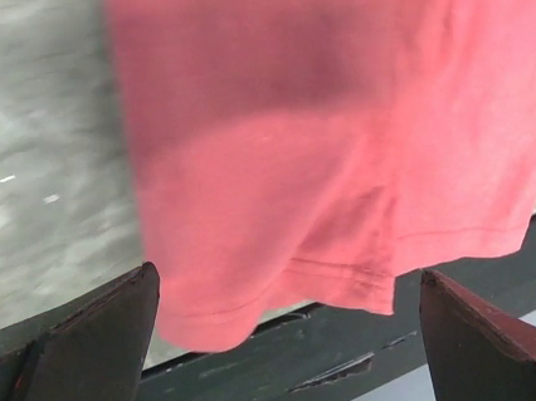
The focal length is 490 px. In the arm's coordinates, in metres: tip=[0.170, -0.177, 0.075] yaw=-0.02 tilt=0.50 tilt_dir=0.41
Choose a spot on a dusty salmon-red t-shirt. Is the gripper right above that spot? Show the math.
Dusty salmon-red t-shirt: at (356, 92)
Where the gripper would land: (216, 167)
Error right in the image ≈ 0.063 m
Error up in the image ≈ 0.020 m
Image right, in the arm's axes = (cos(yaw), sin(yaw)) = (cos(-0.02), sin(-0.02)) = (1.000, -0.020)
Image up, in the arm's axes = (-sin(yaw), cos(yaw)) = (0.020, 1.000)
Move = error right × image right + error up × image up = 0.063 × (1.000, -0.020) + 0.020 × (0.020, 1.000) = (0.063, 0.019) m
Goal = tip + move = (0.170, -0.177) + (0.063, 0.019) = (0.233, -0.158) m
Length of the move = √(0.063² + 0.019²) = 0.066 m
Lined up (within 0.02 m)? 0.066 ≥ 0.02, so no
